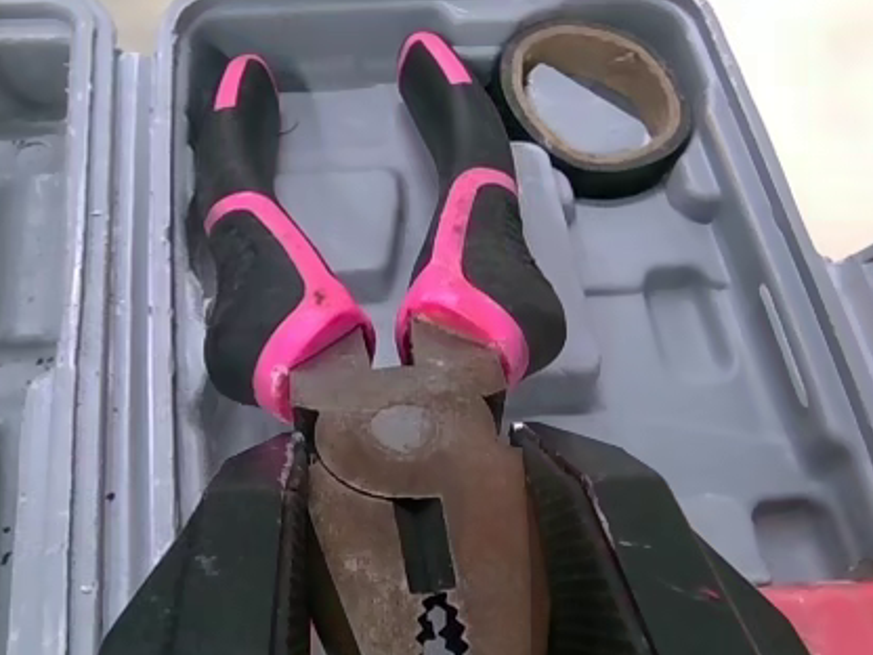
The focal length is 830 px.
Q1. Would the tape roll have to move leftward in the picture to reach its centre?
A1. yes

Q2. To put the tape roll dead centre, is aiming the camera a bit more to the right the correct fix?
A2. yes

